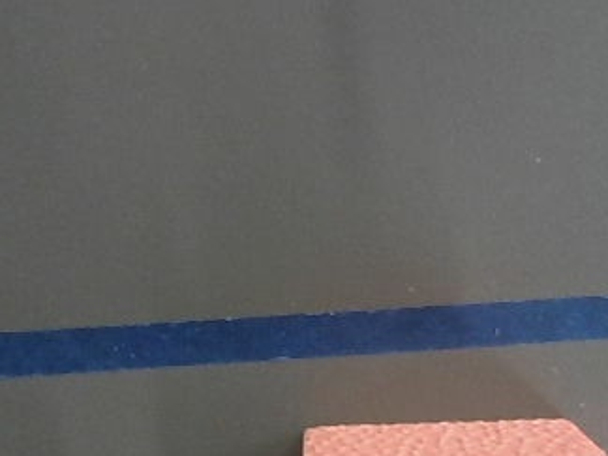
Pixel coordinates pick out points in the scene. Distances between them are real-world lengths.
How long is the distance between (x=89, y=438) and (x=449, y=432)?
7.7cm

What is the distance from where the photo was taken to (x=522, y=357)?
189 millimetres

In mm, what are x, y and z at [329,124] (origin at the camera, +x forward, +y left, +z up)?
(189, -6, 22)

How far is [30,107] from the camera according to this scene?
0.190 metres

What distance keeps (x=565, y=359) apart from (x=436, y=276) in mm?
34

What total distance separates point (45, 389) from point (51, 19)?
78 millimetres

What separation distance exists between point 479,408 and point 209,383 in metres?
0.059

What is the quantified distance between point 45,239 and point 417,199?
0.080 m

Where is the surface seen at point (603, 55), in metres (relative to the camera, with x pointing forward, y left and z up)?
(0.187, -0.065, 0.038)

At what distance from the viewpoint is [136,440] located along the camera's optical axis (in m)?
0.192

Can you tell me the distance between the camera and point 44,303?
191 millimetres

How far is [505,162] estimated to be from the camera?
0.188 metres

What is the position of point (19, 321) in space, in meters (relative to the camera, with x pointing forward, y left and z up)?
(0.191, 0.060, -0.020)

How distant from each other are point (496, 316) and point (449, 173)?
0.109 ft

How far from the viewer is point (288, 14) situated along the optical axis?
18.8 cm

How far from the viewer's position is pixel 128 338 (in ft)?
0.626

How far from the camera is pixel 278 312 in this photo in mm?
190

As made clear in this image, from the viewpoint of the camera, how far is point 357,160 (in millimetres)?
189
